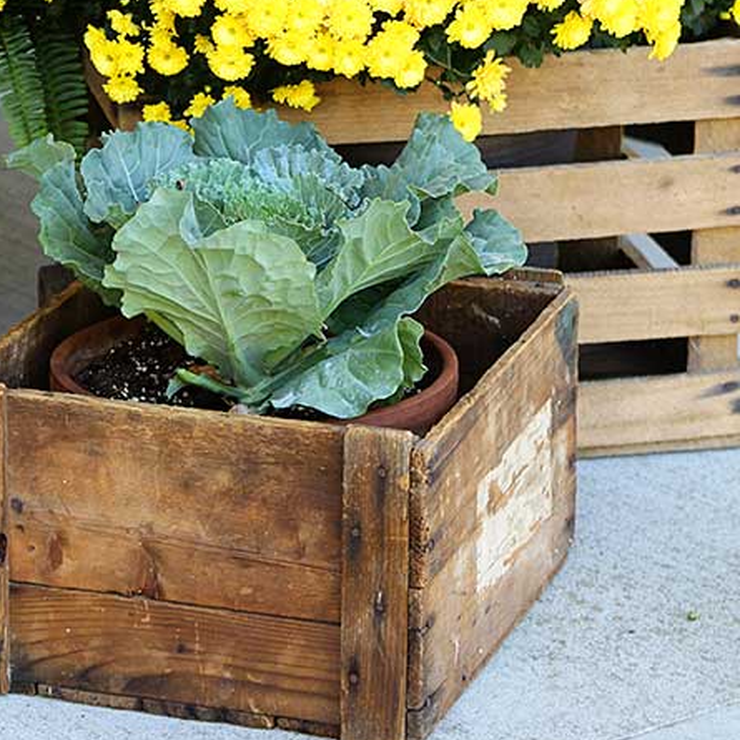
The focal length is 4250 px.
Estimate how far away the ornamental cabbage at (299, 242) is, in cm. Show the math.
Edge pixels: (36, 226), (526, 258)
Physical size: about 33.2 cm
Apparent size = sqrt((526 - 36)^2 + (258 - 226)^2) = 491 px
Depth = focal length * physical size / apparent size = 4250 * 33.2 / 491 = 287.4 cm
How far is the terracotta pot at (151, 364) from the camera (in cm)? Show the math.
Edge pixels: (50, 364), (458, 385)
Physical size: about 28.2 cm
Apparent size = sqrt((458 - 50)^2 + (385 - 364)^2) = 409 px
Depth = focal length * physical size / apparent size = 4250 * 28.2 / 409 = 293.0 cm
